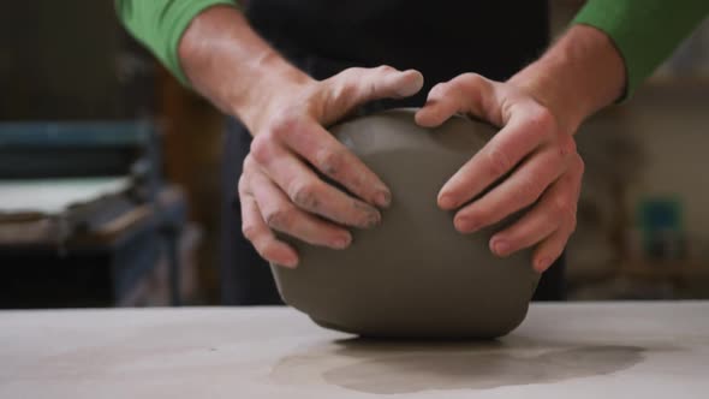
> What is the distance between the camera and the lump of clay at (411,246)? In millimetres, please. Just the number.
1007
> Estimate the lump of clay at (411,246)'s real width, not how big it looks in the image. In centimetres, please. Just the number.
20.5
